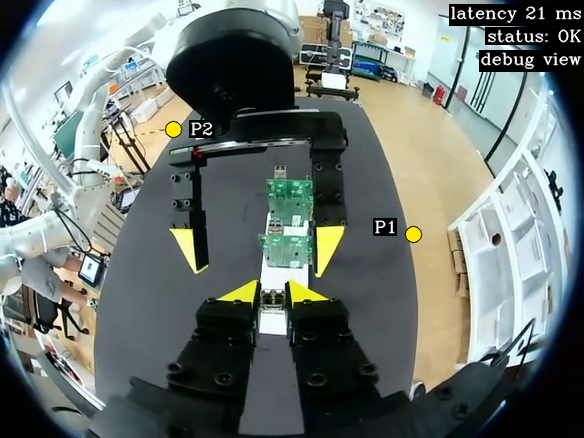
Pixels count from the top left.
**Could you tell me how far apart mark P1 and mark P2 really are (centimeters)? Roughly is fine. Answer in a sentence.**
It's about 267 cm.

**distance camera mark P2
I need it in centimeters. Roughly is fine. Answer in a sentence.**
Mark P2 sits about 195 cm away.

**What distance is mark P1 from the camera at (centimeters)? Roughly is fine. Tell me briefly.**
111 cm or so.

